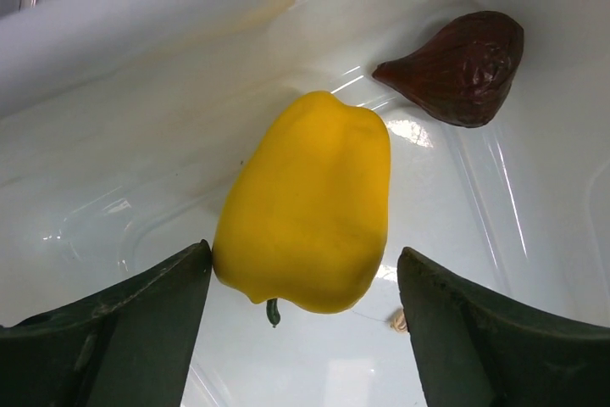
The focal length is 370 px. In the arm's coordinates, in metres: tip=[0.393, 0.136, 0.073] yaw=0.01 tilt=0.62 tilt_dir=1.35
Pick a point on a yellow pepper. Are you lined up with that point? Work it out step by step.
Yellow pepper: at (302, 229)
Spot straight below the gripper: (302, 253)
Offset right in the image ~ -0.001 m
Offset up in the image ~ 0.014 m
Image right, in the arm's axes = (cos(yaw), sin(yaw)) = (cos(0.01), sin(0.01)) = (1.000, 0.010)
Image up, in the arm's axes = (-sin(yaw), cos(yaw)) = (-0.010, 1.000)
Move = offset right * image right + offset up * image up = -0.001 * (1.000, 0.010) + 0.014 * (-0.010, 1.000) = (-0.001, 0.014) m
Target = tip + move = (0.393, 0.136) + (-0.001, 0.014) = (0.392, 0.150) m
Distance to move = sqrt((-0.001)**2 + 0.014**2) = 0.014 m
Lined up (within 0.02 m)? 0.014 < 0.02, so yes
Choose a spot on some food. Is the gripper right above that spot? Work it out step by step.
Food: at (454, 76)
Spot straight below the gripper: (302, 253)
Offset right in the image ~ 0.072 m
Offset up in the image ~ 0.071 m
Image right, in the arm's axes = (cos(yaw), sin(yaw)) = (cos(0.01), sin(0.01)) = (1.000, 0.010)
Image up, in the arm's axes = (-sin(yaw), cos(yaw)) = (-0.010, 1.000)
Move = offset right * image right + offset up * image up = 0.072 * (1.000, 0.010) + 0.071 * (-0.010, 1.000) = (0.071, 0.072) m
Target = tip + move = (0.393, 0.136) + (0.071, 0.072) = (0.464, 0.208) m
Distance to move = sqrt(0.071**2 + 0.072**2) = 0.101 m
Lined up (within 0.02 m)? 0.101 >= 0.02, so no
